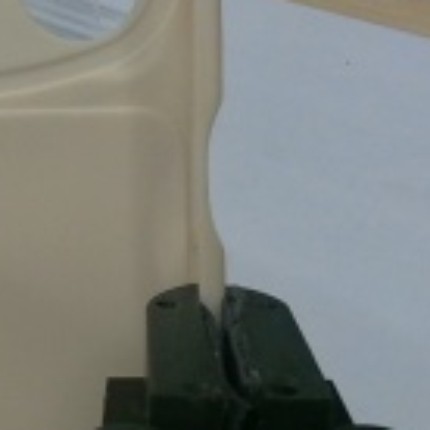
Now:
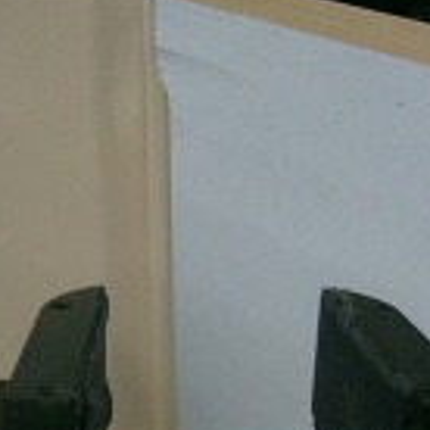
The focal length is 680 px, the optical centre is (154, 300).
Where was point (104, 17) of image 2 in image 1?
moved
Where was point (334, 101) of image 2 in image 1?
[285, 61]
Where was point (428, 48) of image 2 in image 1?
[377, 8]
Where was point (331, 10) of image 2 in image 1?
out of view
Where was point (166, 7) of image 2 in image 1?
out of view
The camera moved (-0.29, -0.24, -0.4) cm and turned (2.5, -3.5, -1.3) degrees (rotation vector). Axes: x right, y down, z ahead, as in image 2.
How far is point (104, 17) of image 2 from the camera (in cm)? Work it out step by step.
Match in image 1: it moved, so can't triangulate
Depth by eye ≈ 12.3 cm
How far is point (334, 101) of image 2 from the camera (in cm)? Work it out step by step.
Match in image 1: (285, 61)
Lens distortion: small
Without the rotation = (285, 61) rotated by (-2.5, 3.5, 1.3) degrees = (332, 94)
Disparity in y = 94 − 101 = -7 px, too small to triangulate
Depth by eye ≈ 37.1 cm
